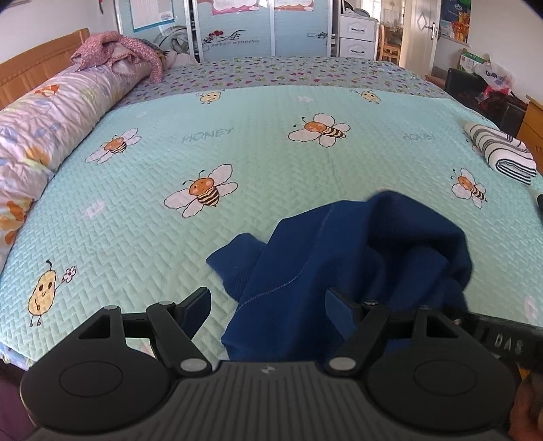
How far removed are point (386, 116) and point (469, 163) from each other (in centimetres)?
28.9

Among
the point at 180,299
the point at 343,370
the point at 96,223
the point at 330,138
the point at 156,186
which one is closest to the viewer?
the point at 343,370

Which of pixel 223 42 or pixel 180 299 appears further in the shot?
pixel 223 42

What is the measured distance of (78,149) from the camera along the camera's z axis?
62.3cm

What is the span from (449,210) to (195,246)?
0.451m

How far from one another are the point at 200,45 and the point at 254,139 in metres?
2.022

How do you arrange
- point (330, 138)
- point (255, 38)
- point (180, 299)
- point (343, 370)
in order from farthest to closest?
point (255, 38) > point (330, 138) > point (180, 299) > point (343, 370)

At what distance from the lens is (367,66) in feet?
3.743

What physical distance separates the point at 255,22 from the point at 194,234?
2267 mm

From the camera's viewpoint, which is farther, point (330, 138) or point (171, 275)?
point (330, 138)

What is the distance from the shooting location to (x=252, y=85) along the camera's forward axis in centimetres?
85.8

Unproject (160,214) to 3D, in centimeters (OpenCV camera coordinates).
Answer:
(-18.5, -2.7, 40.9)

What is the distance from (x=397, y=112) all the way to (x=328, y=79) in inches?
15.14

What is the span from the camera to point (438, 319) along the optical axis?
0.076 meters

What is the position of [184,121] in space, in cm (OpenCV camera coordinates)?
(-23.9, -31.7, 65.9)

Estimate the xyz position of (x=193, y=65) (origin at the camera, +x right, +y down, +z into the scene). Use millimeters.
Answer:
(-442, -988, 1235)

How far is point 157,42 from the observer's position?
1702 mm

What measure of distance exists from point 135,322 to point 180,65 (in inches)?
66.77

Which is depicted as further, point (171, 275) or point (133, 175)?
point (133, 175)

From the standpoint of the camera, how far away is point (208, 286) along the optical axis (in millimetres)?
314

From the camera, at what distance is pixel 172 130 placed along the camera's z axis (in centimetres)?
62.3

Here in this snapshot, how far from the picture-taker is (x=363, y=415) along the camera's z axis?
41 mm

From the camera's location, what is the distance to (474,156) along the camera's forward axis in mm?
514
